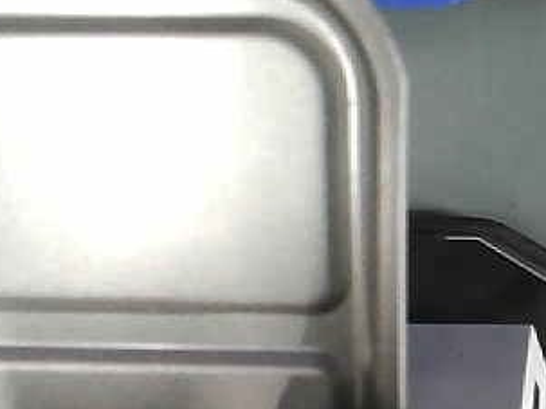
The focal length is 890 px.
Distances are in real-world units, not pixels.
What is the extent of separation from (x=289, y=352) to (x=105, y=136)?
1.64 inches

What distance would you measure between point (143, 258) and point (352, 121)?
0.127ft

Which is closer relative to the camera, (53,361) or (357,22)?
(357,22)

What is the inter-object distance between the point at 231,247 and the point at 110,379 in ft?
0.103

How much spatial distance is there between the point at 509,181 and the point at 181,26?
92.3 centimetres

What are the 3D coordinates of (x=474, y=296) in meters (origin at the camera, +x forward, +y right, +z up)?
(1.039, 0.240, -0.110)

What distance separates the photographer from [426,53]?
3.524ft

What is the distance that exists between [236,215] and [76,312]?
0.031 meters

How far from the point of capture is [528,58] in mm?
962

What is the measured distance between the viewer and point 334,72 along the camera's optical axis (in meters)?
0.122

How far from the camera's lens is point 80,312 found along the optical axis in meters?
0.142

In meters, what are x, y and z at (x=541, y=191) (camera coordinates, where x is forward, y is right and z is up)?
(0.985, 0.303, 0.015)

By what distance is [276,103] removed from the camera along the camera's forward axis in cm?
12.6

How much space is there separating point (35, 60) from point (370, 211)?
52 millimetres

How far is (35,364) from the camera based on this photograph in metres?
0.147

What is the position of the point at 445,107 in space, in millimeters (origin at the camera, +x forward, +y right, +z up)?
(1069, 209, 119)

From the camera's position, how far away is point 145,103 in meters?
0.131

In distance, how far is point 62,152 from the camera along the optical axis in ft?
0.445

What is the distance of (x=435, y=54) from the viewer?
1.062 m
